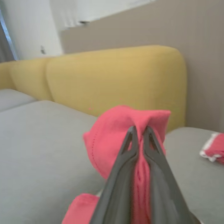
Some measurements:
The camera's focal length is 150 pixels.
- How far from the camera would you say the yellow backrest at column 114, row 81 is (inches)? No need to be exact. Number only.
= 29
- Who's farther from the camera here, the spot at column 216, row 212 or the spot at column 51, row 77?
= spot at column 51, row 77
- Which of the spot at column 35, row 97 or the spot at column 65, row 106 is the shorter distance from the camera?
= spot at column 65, row 106
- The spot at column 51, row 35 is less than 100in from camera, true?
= yes
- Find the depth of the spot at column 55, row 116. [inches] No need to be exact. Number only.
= 38
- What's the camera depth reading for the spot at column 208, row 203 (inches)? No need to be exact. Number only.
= 11
